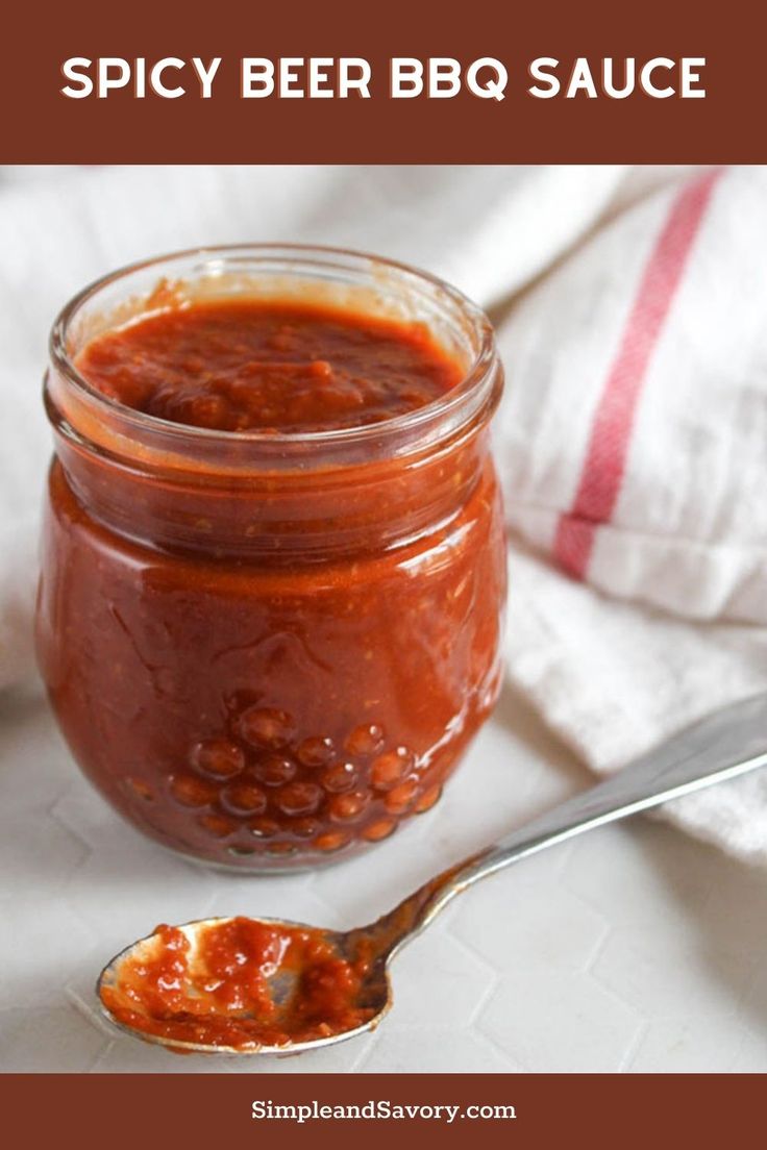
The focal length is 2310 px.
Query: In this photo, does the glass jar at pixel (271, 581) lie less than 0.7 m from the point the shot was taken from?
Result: yep
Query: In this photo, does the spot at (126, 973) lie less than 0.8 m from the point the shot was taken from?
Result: yep
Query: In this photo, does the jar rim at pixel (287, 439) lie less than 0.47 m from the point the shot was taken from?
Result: yep
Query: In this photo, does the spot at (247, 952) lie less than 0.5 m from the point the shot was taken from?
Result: yep
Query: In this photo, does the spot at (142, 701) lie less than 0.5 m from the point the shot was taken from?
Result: yep
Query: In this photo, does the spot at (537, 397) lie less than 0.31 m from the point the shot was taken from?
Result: nope
